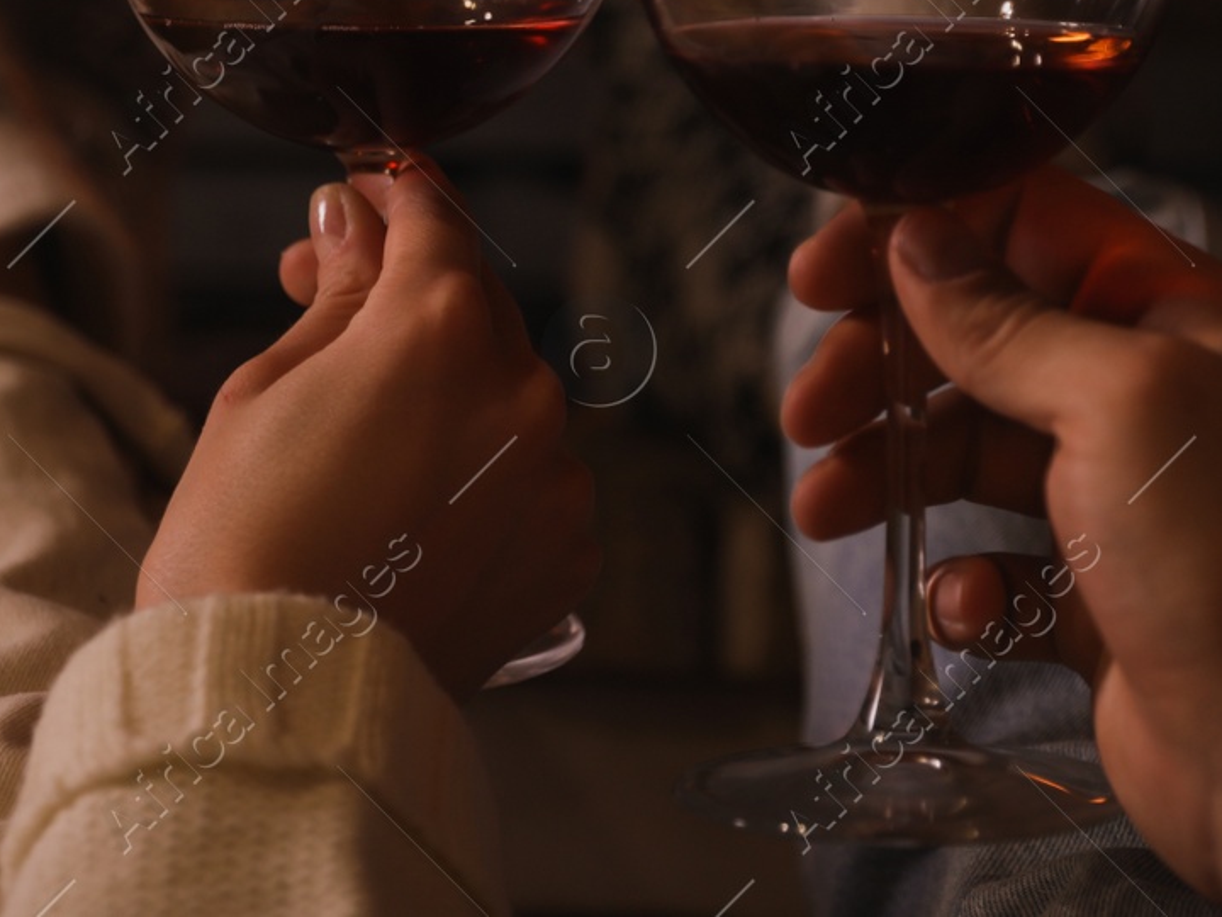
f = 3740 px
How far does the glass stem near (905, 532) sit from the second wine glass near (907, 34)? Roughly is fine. ~9 centimeters
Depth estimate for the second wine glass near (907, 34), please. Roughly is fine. The camera is 67 centimeters from the second wine glass near (907, 34).
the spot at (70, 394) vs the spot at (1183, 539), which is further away I think the spot at (70, 394).
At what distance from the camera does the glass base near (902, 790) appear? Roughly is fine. 67 centimeters from the camera.
